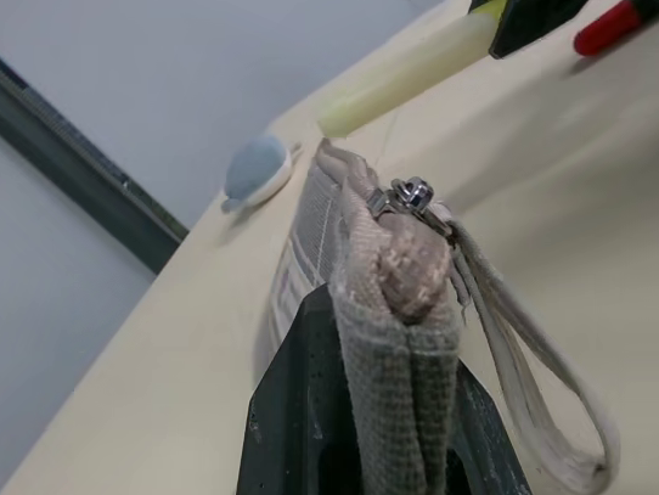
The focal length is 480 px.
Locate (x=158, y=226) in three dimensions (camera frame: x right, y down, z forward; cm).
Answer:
(-33.2, -4.0, 92.3)

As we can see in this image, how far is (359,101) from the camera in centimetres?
20.9

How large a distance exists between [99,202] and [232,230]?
1.494ft

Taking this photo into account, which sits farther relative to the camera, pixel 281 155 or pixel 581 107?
pixel 281 155

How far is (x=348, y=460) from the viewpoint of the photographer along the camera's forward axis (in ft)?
0.199

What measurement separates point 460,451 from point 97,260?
95.3 cm

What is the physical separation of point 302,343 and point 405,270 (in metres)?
0.020

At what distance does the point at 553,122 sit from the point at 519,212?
2.96 inches

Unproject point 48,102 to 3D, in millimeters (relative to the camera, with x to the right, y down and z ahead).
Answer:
(-508, -262, 845)

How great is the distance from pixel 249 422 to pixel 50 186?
3.143ft

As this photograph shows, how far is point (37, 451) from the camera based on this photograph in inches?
18.76

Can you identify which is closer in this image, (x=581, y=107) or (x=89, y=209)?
(x=581, y=107)

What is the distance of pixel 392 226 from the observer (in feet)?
0.225

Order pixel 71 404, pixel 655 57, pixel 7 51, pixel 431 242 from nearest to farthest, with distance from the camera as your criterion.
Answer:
1. pixel 431 242
2. pixel 655 57
3. pixel 71 404
4. pixel 7 51

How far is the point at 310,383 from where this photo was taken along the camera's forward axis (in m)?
0.065

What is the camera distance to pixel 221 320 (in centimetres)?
40.0

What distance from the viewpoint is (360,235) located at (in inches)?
2.63

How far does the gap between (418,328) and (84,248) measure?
952mm

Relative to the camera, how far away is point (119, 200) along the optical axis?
90.3 centimetres

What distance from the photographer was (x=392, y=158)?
39.6 centimetres

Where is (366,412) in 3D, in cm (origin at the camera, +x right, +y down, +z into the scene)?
(0.4, 2.0, 5.7)

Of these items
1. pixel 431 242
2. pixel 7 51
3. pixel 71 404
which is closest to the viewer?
pixel 431 242

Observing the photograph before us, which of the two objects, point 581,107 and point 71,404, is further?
point 71,404
